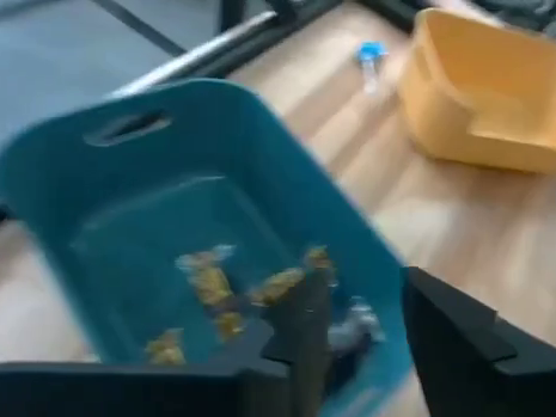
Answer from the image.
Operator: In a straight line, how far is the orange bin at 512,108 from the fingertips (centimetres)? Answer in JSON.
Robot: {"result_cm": 44.3}
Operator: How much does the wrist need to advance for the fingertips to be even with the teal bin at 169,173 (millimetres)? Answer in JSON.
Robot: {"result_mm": 169}
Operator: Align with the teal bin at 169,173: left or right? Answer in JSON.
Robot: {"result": "left"}
